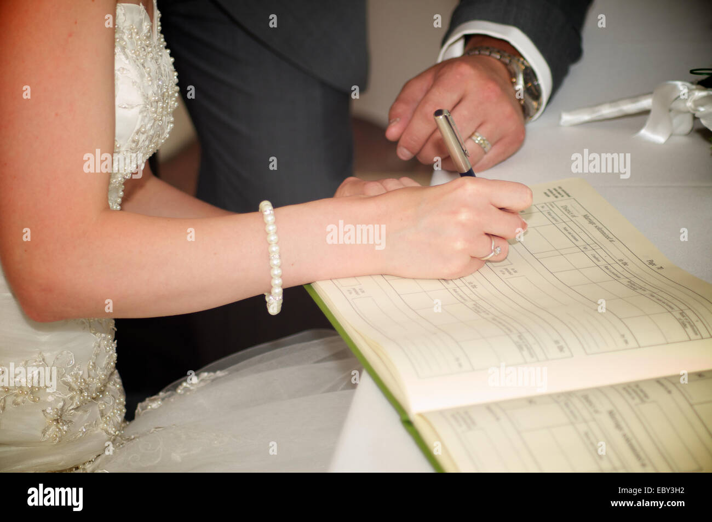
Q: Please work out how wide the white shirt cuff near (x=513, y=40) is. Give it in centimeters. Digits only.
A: 8
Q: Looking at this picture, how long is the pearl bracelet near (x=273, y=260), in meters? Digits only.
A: 0.07
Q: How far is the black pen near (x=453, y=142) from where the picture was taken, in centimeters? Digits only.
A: 51
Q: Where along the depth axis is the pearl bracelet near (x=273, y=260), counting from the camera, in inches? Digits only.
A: 19
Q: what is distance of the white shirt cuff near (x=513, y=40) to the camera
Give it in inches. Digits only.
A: 25
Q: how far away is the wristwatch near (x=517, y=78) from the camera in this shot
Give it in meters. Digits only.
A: 0.64
